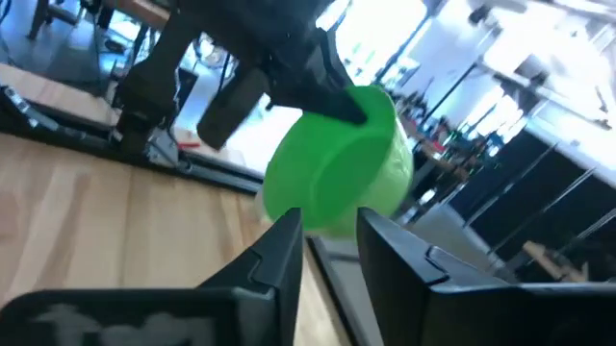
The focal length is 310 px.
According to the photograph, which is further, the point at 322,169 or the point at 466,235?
the point at 466,235

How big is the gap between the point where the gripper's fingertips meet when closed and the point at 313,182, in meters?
0.158

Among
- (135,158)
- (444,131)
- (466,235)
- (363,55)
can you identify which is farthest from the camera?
(363,55)

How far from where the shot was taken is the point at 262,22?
0.658 ft

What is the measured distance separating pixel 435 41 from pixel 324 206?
5227 mm

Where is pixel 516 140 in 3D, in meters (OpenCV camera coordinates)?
(3.054, -0.444, 4.540)

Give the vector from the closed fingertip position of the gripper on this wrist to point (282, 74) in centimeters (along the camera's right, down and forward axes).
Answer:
(-2.7, -8.3, 10.0)

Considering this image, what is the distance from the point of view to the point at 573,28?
13.662ft

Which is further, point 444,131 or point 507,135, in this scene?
point 507,135

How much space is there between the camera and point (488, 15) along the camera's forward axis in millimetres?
4471

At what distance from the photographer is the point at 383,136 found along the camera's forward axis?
0.247 metres

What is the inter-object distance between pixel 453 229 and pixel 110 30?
15.064ft

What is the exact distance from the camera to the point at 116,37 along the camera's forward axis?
8.782 ft

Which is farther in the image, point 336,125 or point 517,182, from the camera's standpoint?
point 517,182

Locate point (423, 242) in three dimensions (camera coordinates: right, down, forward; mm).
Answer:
(29, 18, 78)

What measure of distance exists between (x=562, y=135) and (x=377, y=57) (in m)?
2.809

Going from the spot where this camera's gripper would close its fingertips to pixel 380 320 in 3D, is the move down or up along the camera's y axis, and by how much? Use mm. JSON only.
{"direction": "down", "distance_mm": 21}

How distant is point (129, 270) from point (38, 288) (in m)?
0.090

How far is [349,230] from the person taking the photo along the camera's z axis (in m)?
0.208

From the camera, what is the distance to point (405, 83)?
4811 millimetres

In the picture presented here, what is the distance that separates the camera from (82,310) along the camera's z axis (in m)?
0.033

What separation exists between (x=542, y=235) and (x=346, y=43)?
384.4 centimetres

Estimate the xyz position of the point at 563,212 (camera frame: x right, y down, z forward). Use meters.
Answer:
(3.313, 0.540, 4.009)

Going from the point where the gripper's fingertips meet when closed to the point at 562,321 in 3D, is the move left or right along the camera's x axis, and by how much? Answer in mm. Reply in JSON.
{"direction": "right", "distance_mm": 18}

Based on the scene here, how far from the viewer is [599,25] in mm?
4080

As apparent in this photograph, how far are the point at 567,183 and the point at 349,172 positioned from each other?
5.068 metres

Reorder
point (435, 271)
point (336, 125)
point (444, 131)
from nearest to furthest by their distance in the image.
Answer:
point (435, 271)
point (336, 125)
point (444, 131)
